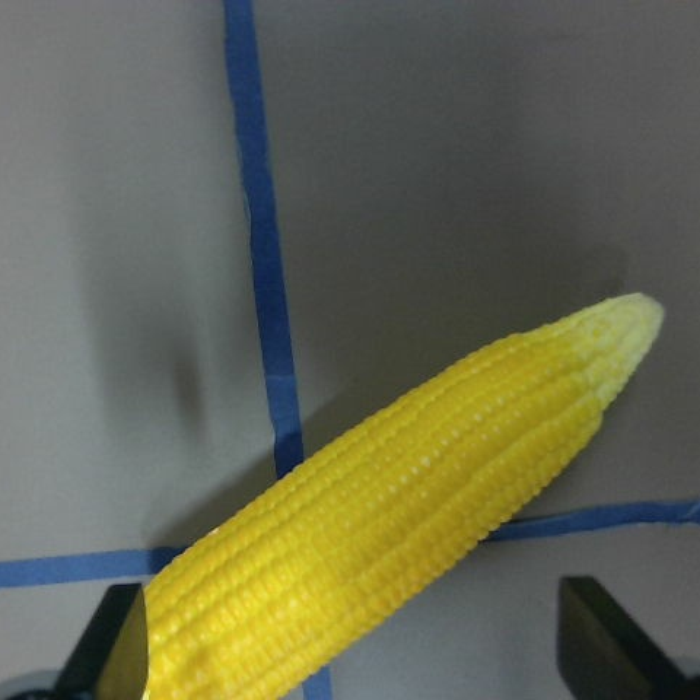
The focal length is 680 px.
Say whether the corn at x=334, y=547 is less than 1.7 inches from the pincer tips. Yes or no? yes
